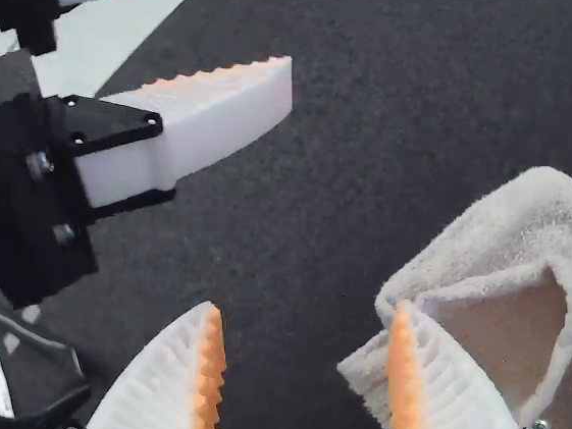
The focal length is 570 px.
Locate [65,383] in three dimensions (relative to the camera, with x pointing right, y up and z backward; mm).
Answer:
(-140, -106, -314)

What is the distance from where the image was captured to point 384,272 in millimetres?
251

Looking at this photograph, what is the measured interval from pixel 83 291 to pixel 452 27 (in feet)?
0.896

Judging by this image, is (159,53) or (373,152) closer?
(373,152)

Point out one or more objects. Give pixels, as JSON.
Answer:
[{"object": "towel", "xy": [535, 216]}]

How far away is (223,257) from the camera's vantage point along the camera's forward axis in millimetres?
295

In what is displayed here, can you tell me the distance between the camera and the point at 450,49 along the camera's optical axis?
27.9cm

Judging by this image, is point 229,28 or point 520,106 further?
point 229,28

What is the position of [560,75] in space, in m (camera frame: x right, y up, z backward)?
(0.138, 0.071, -0.245)

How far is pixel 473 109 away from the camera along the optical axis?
0.261 meters

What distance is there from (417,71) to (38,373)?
302 mm

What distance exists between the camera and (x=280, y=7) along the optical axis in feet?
1.132

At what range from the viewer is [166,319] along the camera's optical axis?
29.7cm

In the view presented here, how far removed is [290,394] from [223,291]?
0.066 metres

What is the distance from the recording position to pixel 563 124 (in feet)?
0.779

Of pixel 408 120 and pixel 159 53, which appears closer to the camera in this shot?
pixel 408 120

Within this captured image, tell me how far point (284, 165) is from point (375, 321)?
0.100m

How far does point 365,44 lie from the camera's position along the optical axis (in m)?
0.304
